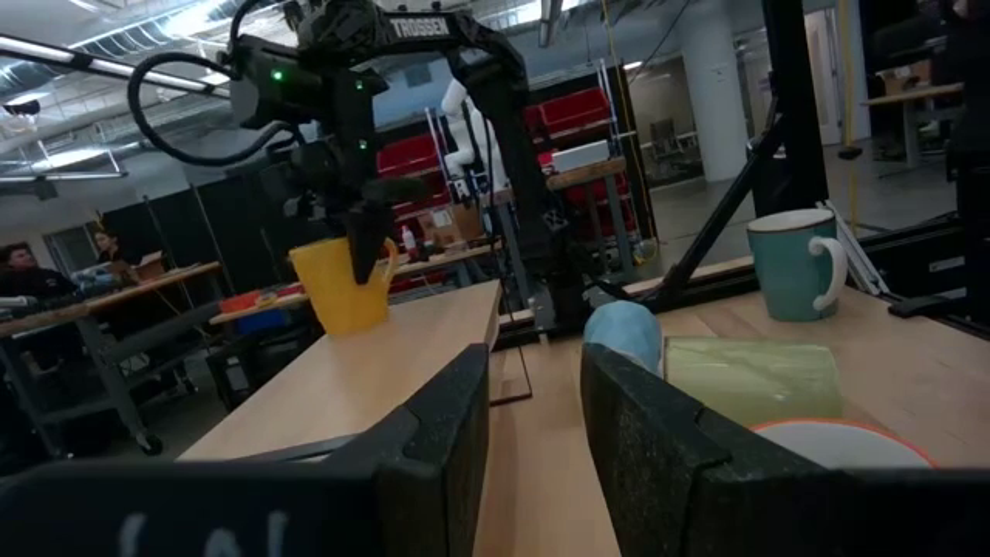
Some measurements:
Current distance from fingertips to the orange-yellow mug?
~438 millimeters
